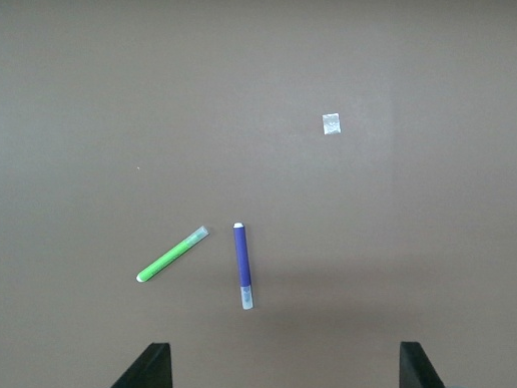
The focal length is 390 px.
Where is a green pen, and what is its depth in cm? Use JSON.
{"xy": [183, 246], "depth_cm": 59.4}
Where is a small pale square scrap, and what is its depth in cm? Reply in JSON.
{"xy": [331, 119], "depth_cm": 58.2}
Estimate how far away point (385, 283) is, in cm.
59.4
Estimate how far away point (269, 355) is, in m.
0.61
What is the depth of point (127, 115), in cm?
59.2
